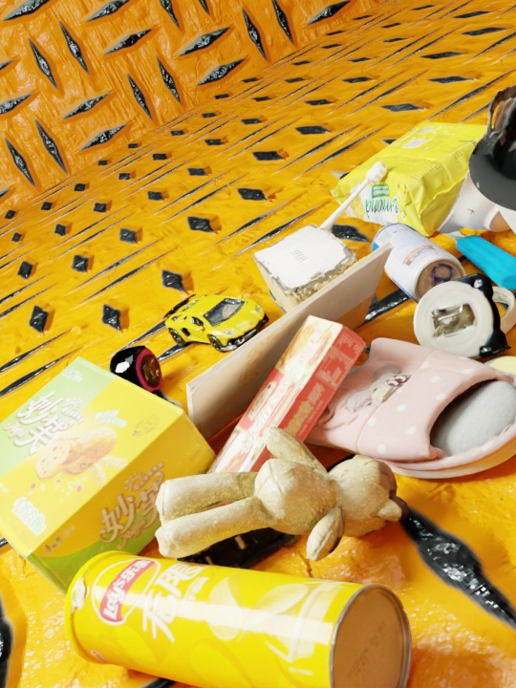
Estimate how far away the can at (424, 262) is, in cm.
83.3
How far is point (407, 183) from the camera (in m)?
1.00
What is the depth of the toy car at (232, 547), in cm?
59.7
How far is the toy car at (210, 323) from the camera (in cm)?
97.4
